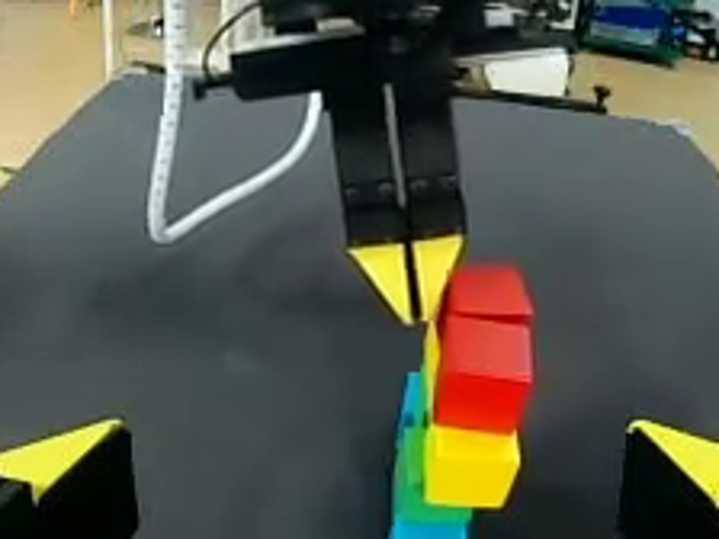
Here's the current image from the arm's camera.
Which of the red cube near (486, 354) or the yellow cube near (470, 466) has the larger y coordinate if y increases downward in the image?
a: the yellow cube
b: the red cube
a
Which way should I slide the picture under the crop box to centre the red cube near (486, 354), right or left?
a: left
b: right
a
